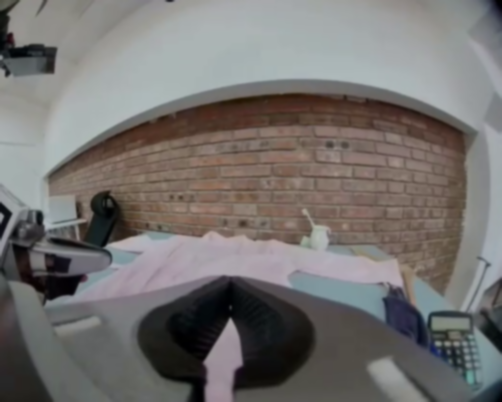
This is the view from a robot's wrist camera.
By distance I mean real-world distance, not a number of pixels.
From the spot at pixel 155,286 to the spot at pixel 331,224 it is 682 mm.
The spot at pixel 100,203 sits 588 mm from the camera.
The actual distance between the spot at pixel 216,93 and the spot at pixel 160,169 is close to 503 mm.
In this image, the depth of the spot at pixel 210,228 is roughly 697 mm.
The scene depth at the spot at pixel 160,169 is 722 mm.
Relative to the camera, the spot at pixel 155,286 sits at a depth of 281 mm.
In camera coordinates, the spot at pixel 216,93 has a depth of 539 mm.
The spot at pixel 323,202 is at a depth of 612 mm.
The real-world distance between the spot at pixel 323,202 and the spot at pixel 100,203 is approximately 1175 mm.
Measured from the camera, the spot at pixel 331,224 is 612 mm away.
